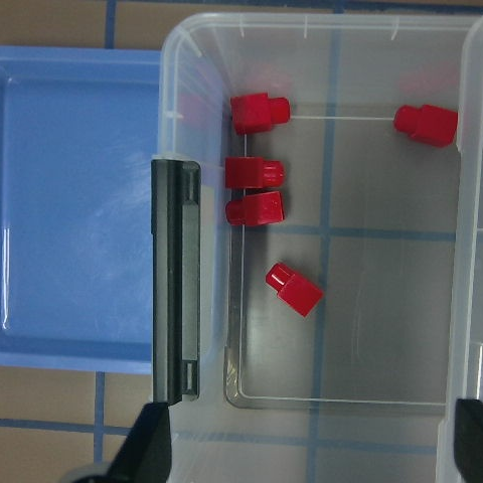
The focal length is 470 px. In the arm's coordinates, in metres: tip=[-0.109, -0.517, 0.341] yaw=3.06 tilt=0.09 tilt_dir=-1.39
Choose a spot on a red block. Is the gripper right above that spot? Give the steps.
Red block: at (296, 291)
Where the gripper would land: (296, 292)
Offset right in the picture ~ 0.000 m
Offset up in the picture ~ 0.001 m
Picture right, in the arm's axes = (cos(yaw), sin(yaw)) = (cos(3.06), sin(3.06)) = (-0.997, 0.082)
Picture up, in the arm's axes = (-sin(yaw), cos(yaw)) = (-0.082, -0.997)
Move = offset right * picture right + offset up * picture up = 0.000 * (-0.997, 0.082) + 0.001 * (-0.082, -0.997) = (0.000, -0.001) m
Goal = tip + move = (-0.109, -0.517) + (0.000, -0.001) = (-0.109, -0.518) m
Length of the move = sqrt(0.000**2 + (-0.001)**2) = 0.001 m
Lined up (within 0.02 m)? 0.001 < 0.02, so yes
